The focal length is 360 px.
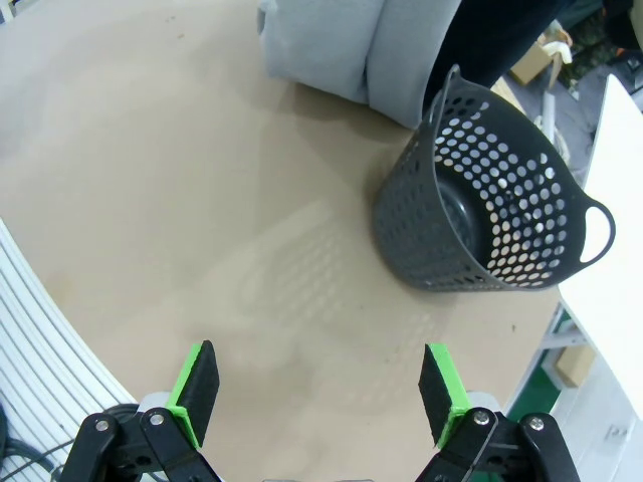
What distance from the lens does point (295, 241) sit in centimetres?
48.2

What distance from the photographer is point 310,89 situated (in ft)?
1.805

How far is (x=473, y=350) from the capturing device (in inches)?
20.27

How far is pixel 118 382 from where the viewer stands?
1.233 feet

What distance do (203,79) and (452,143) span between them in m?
0.389

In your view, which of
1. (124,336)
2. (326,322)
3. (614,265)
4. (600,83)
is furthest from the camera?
(600,83)

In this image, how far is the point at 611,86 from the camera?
996mm

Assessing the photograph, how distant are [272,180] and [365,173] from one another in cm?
14.1

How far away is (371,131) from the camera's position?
0.560 meters

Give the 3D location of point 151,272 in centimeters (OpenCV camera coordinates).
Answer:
(-21.3, 2.9, 42.0)

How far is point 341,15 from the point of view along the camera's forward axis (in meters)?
0.352

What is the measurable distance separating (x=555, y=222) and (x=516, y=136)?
0.130 m

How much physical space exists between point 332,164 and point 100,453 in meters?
0.495

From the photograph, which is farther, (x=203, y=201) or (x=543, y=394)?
(x=543, y=394)

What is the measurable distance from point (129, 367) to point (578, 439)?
1.715 m

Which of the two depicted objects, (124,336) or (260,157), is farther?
(260,157)

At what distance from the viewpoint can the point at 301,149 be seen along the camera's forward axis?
0.518 meters

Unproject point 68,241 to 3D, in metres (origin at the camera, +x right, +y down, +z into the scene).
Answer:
(-0.332, -0.011, 0.397)

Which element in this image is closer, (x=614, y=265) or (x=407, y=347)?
(x=407, y=347)

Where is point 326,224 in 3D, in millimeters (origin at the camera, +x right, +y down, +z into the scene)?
(5, -35, 499)

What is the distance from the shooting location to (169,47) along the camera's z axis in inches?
19.81

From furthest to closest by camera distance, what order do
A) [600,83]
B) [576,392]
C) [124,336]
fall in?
[600,83] → [576,392] → [124,336]

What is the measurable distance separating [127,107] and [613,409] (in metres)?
1.945
